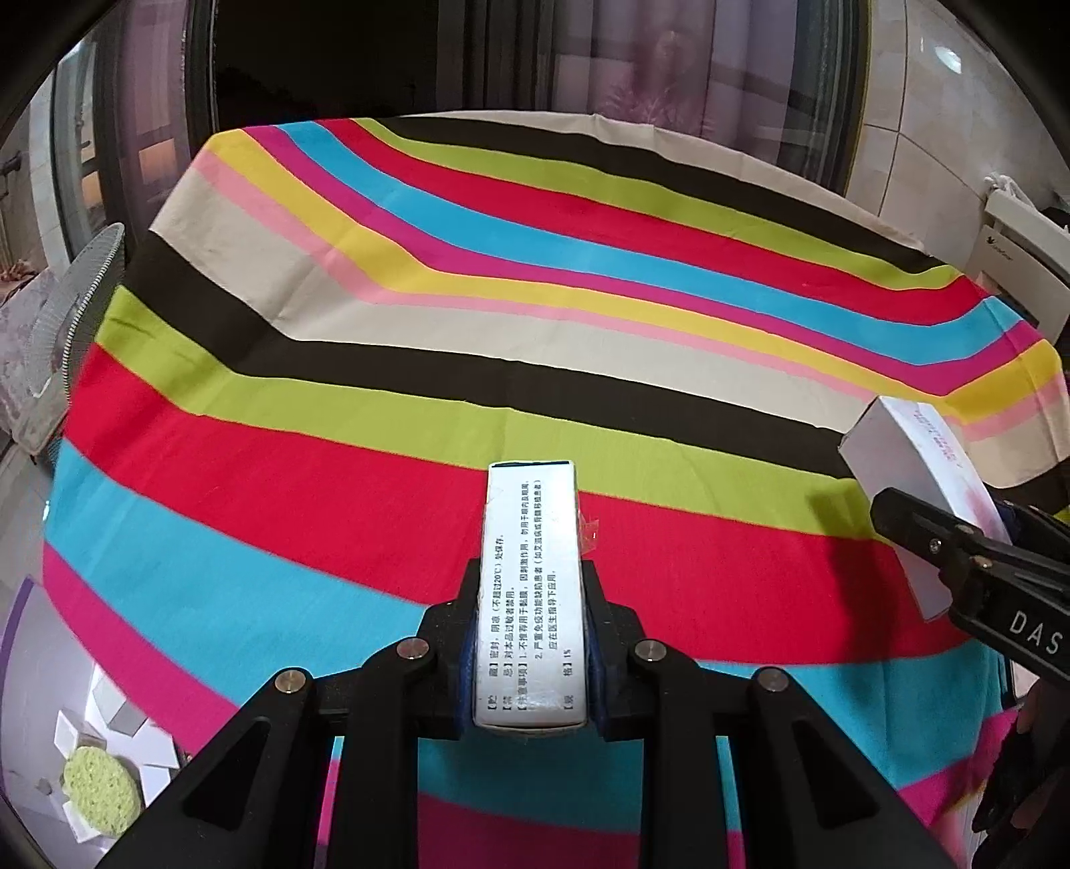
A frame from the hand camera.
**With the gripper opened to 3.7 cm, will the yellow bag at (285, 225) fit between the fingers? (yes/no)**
Not found.

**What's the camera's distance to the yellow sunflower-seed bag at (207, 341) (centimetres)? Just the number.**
No yellow sunflower-seed bag visible.

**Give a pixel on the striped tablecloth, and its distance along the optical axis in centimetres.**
(467, 334), 25.7 cm

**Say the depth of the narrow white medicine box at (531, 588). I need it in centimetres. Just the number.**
9.5

